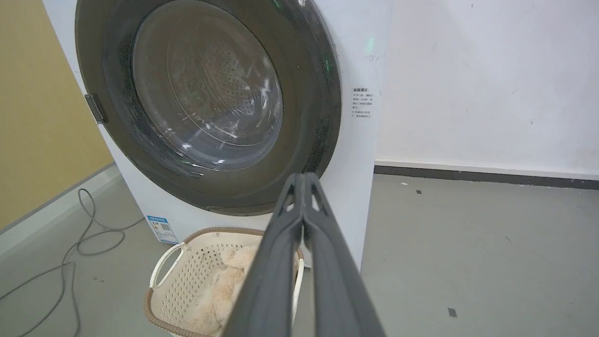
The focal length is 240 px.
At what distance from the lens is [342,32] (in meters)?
0.323

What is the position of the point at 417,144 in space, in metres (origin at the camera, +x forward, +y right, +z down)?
(0.898, 0.446, -0.090)

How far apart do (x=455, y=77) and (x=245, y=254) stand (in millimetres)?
816

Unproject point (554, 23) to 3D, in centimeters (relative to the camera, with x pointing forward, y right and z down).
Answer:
(61.5, 71.5, -40.6)

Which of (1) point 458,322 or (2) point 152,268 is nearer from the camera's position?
(1) point 458,322

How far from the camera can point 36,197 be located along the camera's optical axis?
84.2 cm

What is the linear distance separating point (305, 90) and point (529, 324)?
2.299 ft

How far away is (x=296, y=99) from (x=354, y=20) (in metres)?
0.132

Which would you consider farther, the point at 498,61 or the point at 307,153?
the point at 498,61

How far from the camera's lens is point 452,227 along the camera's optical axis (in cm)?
75.2

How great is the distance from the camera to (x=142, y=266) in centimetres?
69.7

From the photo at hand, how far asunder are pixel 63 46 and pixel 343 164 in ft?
1.920

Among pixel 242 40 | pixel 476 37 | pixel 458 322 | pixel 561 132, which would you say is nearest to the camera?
pixel 242 40

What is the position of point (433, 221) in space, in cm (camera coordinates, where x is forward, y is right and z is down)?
(77.7, 44.1, 17.6)

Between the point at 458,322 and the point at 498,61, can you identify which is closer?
the point at 458,322

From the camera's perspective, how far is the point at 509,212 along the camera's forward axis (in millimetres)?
784

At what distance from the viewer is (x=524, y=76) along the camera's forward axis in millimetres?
704

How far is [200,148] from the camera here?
21.01 inches

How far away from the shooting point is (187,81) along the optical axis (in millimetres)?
466

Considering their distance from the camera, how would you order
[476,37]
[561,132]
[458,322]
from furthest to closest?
1. [561,132]
2. [476,37]
3. [458,322]

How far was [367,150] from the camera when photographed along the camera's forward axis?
40.7cm

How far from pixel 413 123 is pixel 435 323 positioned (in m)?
0.619

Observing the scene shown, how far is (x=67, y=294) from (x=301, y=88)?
856mm
